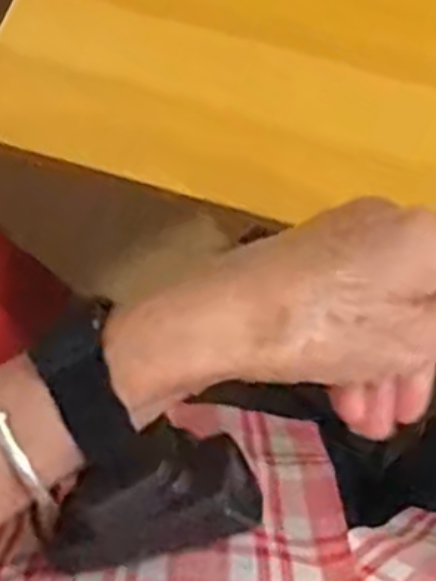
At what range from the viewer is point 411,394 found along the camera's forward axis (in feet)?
1.15

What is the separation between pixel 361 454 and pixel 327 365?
8.43 inches

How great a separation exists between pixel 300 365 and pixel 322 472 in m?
0.12

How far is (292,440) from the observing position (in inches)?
16.37

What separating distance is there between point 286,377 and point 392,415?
8.4cm

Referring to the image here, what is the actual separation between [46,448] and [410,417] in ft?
0.48

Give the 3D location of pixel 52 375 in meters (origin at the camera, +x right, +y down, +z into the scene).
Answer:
(-0.050, 0.026, 0.282)

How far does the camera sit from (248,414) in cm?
43.2

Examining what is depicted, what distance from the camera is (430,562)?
0.34 meters

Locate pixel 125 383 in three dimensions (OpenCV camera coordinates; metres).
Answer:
(-0.028, 0.029, 0.280)

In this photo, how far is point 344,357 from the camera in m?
0.28

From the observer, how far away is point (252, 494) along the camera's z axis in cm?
30.7

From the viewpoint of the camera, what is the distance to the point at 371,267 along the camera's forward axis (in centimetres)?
28.9

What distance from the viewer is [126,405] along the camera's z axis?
11.23 inches

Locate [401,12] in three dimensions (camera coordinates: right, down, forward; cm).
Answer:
(10.2, -15.3, 51.1)

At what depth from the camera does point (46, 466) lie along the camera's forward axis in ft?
0.95
